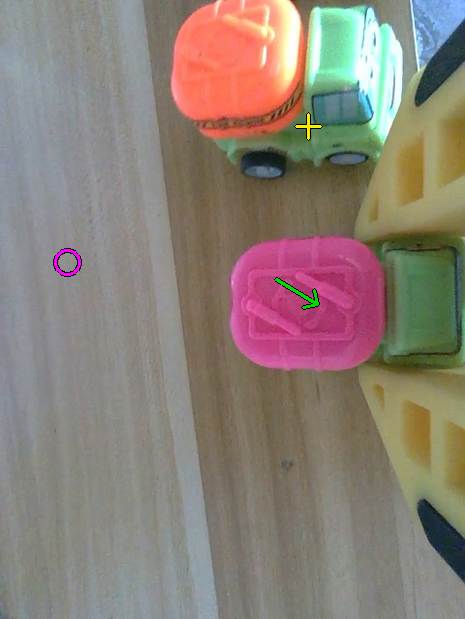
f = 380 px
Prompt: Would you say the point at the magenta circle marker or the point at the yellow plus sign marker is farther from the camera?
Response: Comparing the point at the yellow plus sign marker and the point at the magenta circle marker, the more distant object is the point at the magenta circle marker.

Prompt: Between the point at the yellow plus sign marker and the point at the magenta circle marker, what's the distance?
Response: The segment joining the point at the yellow plus sign marker and the point at the magenta circle marker has a length of 104 millimetres.

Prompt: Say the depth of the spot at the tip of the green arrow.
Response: Measured from the camera, the spot at the tip of the green arrow is 72 millimetres away.

